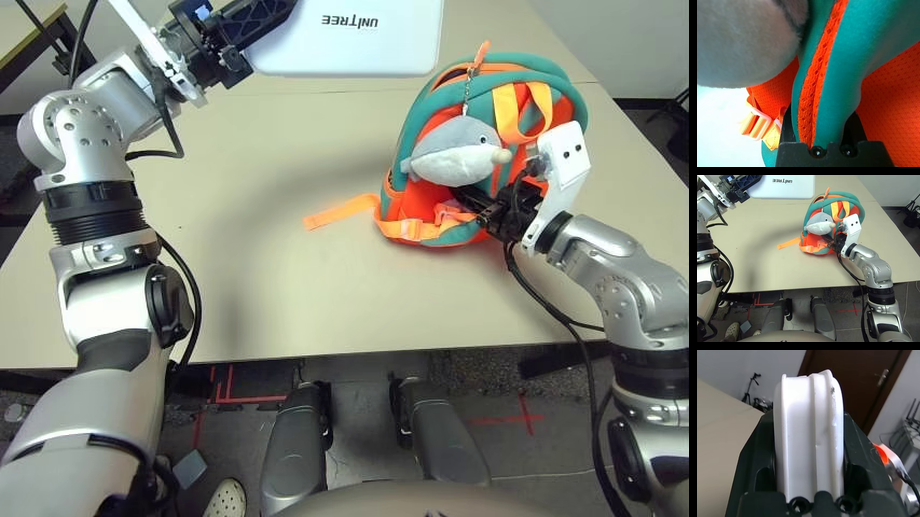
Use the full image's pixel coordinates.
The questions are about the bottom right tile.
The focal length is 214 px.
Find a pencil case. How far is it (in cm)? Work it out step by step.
Position in the image: (808, 412)
Edges: (775, 438), (843, 435)
Apparent size = √((843 − 775)² + (438 − 435)²) = 68 px
Real size ≈ 2.7 cm
Depth = focal length × real size ÷ apparent size = 214 × 2.7 ÷ 68 = 8.5 cm
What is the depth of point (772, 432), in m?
0.095
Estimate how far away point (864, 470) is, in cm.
7.5
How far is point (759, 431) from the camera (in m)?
0.096
